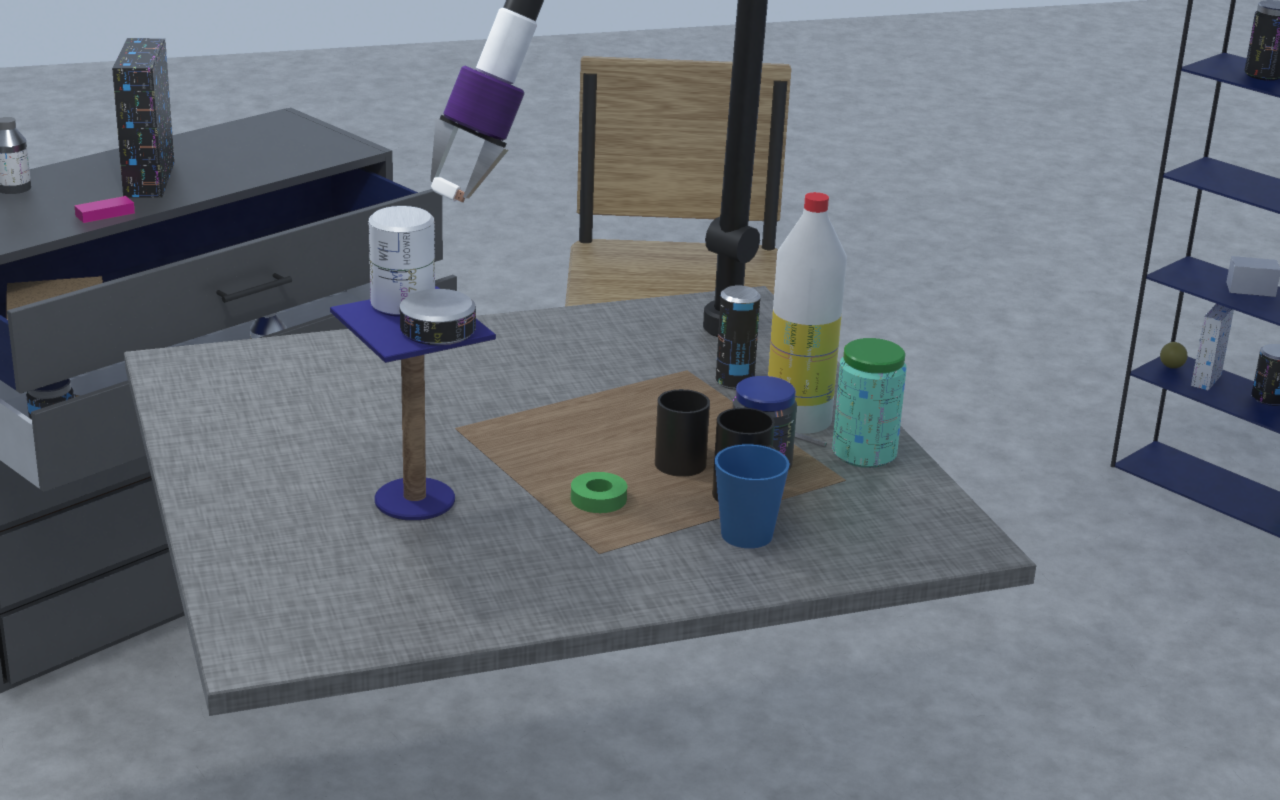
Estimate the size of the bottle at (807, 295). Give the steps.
Actual span: about 31.9 cm
Opposite edges: (796, 432), (817, 192)
Span in the image = sqrt((817 - 796)^2 + (432 - 192)^2) = 241 px
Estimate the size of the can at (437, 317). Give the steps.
Actual span: about 8.3 cm
Opposite edges: (400, 317), (475, 317)
Span in the image = 475 - 400 = 75 px
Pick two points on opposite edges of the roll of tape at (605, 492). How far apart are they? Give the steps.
Actual span: about 6.6 cm
Opposite edges: (571, 492), (626, 492)
Span in the image = 626 - 571 = 55 px
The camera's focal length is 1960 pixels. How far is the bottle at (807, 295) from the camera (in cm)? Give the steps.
Distance = focal length * actual span / span in the image = 1960 * 31.9 / 241 = 259.4 cm
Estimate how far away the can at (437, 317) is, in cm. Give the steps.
Distance = focal length * actual span / span in the image = 1960 * 8.3 / 75 = 216.9 cm
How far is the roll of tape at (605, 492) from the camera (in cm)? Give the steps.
Distance = focal length * actual span / span in the image = 1960 * 6.6 / 55 = 235.2 cm
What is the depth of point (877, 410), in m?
2.421
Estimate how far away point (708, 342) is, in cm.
277.9
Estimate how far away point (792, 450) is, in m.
2.430
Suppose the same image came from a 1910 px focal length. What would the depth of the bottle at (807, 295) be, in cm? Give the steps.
Distance = focal length * actual span / span in the image = 1910 * 31.9 / 241 = 252.8 cm
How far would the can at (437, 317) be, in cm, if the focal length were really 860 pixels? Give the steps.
Distance = focal length * actual span / span in the image = 860 * 8.3 / 75 = 95.2 cm
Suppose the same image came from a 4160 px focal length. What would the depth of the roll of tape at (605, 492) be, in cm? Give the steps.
Distance = focal length * actual span / span in the image = 4160 * 6.6 / 55 = 499.2 cm
